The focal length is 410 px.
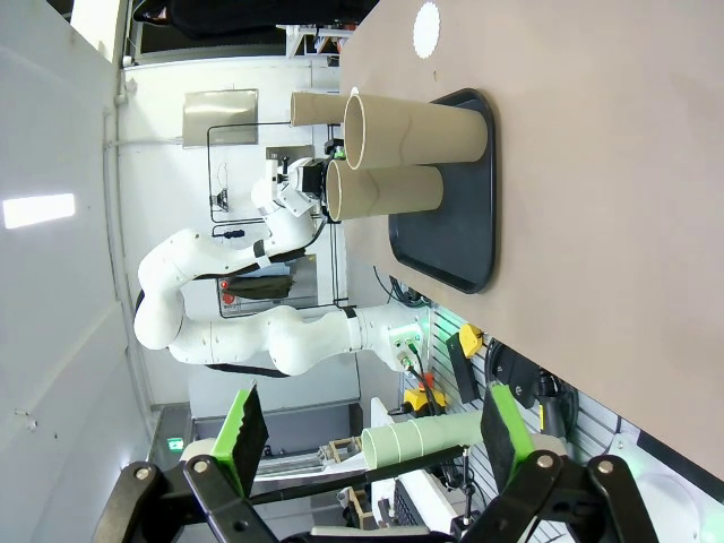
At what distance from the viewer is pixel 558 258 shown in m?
0.37

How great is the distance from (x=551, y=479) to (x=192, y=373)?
478.0cm

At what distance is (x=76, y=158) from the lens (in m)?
2.94

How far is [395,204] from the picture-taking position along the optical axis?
0.56 metres

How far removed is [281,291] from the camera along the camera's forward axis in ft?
13.68

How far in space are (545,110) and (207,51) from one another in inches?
183.38

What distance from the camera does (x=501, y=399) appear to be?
0.13 m

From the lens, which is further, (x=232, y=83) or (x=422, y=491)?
(x=232, y=83)

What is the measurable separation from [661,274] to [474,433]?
0.58 meters

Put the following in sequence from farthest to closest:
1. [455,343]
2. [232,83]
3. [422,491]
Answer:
1. [232,83]
2. [422,491]
3. [455,343]

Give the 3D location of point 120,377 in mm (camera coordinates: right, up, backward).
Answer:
(-2558, -1013, -3721)

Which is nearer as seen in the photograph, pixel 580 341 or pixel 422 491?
pixel 580 341

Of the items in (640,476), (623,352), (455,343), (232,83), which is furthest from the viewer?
(232,83)

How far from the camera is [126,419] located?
368.0cm

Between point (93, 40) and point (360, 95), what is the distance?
464.6 centimetres

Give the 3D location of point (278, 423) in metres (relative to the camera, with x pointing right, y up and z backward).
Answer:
(-1.030, -1.731, -4.717)

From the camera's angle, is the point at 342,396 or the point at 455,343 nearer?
the point at 455,343

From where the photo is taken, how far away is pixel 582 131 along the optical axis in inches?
12.42

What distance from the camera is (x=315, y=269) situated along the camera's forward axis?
14.447 feet

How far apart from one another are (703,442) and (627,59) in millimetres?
303

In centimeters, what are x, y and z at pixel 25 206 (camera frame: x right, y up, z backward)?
(-239.1, 52.6, -216.5)

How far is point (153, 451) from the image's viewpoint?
13.288 feet

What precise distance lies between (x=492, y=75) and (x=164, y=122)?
437.6 cm
